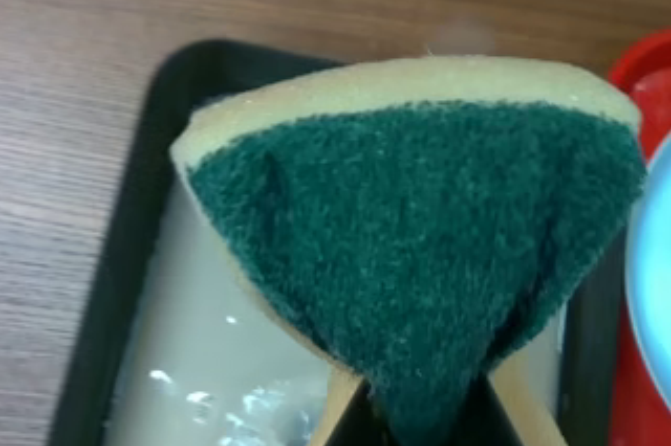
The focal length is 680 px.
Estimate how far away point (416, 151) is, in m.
0.07
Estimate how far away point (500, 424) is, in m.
0.08
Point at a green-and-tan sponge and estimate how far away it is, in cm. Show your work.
Location: (416, 187)
Edge pixels: (281, 318), (537, 62)
Size in pixels = sqrt((537 - 281)^2 + (318 - 62)^2) = 362 px
True size: about 4.1 cm
Depth = focal length * true size / size in pixels = 680 * 4.1 / 362 = 7.7 cm
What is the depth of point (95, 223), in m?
0.27
